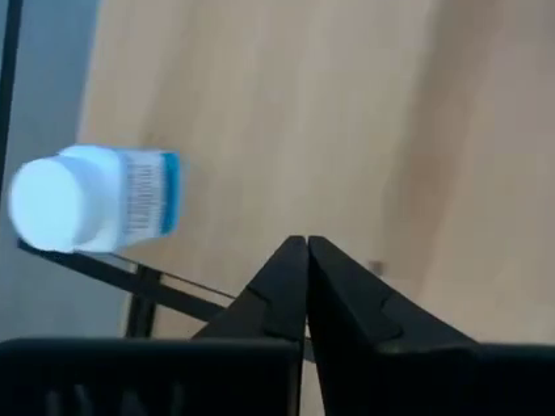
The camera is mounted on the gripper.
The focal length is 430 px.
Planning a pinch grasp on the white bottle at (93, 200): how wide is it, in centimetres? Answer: The white bottle at (93, 200): about 5.0 cm.
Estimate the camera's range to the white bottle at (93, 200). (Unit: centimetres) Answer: 17.8 cm, roughly.
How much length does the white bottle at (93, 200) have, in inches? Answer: It's 3.4 in long.
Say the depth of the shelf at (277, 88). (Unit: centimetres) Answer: 22.8 cm, roughly.
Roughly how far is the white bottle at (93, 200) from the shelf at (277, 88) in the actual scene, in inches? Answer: Best guess: 4.3 in.
